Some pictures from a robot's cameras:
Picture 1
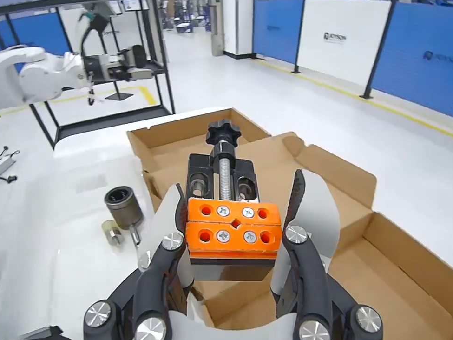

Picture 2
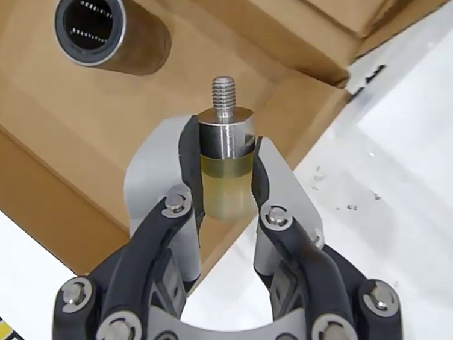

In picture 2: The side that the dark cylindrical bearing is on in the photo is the left.
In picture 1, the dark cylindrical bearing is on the left.
